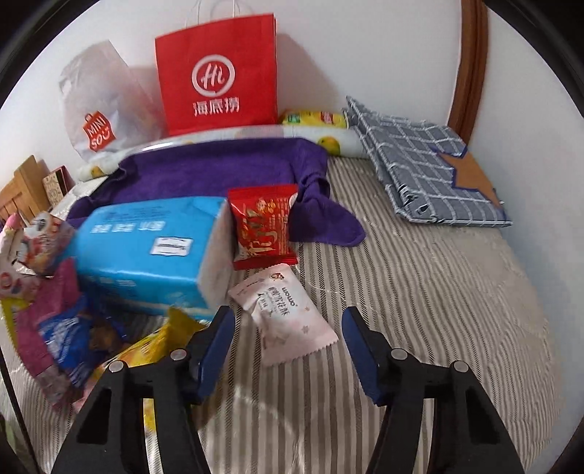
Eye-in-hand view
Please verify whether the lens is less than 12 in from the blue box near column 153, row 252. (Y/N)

Y

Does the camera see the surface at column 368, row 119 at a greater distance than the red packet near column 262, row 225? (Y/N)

Y

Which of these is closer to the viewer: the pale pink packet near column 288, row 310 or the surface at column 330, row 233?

pale pink packet near column 288, row 310

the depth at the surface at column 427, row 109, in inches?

16

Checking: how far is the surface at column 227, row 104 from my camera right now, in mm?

334

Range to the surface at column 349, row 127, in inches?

16

